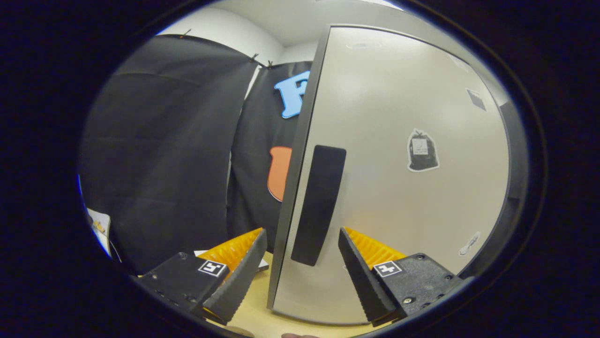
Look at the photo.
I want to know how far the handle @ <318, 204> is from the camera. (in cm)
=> 12.8 centimeters
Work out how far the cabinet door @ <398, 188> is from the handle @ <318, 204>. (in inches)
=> 3.3 inches
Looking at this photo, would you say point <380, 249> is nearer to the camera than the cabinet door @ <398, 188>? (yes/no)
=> yes
